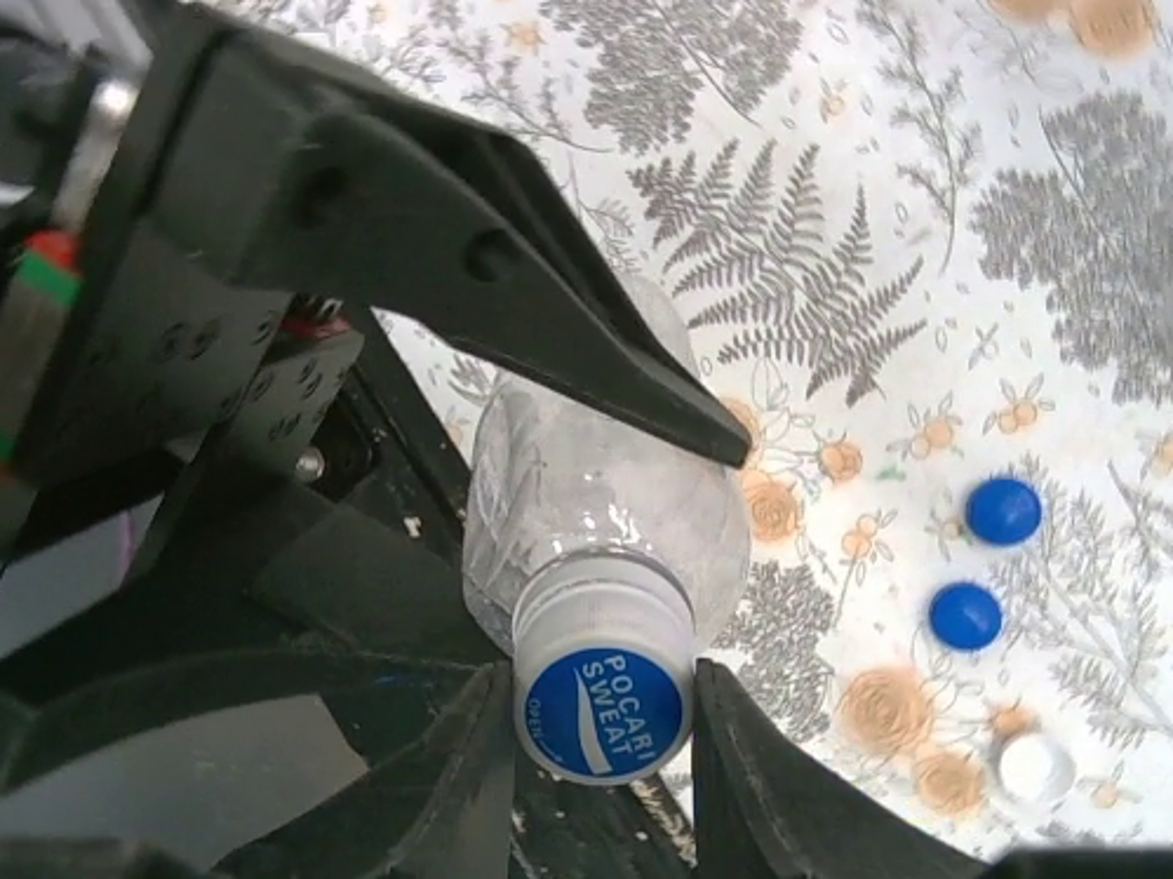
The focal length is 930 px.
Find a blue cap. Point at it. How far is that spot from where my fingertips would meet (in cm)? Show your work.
Where the fingertips would meet: at (608, 684), depth ≈ 14.9 cm
Blue cap: at (962, 612), depth ≈ 40.0 cm
Forward = object depth - fingertip depth = 40.0 - 14.9 = 25.1 cm
Right of the fingertips ≈ 15.1 cm
Down from the fingertips ≈ 0.1 cm
Distance = √(forward² + right² + down²) = √(25.1² + 15.1² + 0.1²) = 29.3 cm
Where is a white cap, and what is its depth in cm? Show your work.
Location: (602, 623)
Opposite edges: (604, 555), (604, 783)
Span in the image = 783 - 555 = 228 px
Actual span ≈ 3.7 cm
Depth = focal length × actual span / span in the image = 930 × 3.7 / 228 = 15.1 cm
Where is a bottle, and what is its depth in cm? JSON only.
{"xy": [607, 541], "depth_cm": 16.6}
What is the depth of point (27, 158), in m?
0.124
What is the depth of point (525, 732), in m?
0.111
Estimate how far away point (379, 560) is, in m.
0.202
